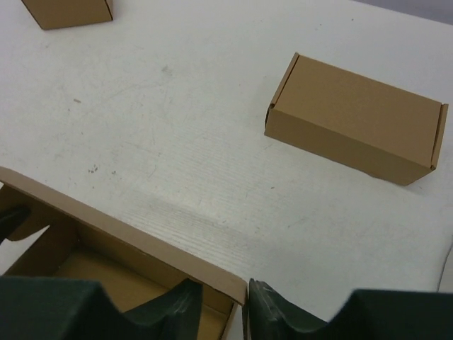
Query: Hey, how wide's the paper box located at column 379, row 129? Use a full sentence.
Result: The breadth of the paper box located at column 379, row 129 is about 10.1 cm.
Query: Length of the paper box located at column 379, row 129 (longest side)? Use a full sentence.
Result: Measured along its longest side, the paper box located at column 379, row 129 is about 17.6 cm.
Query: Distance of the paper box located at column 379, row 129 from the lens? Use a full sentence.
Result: The paper box located at column 379, row 129 sits 28.9 cm from the camera.
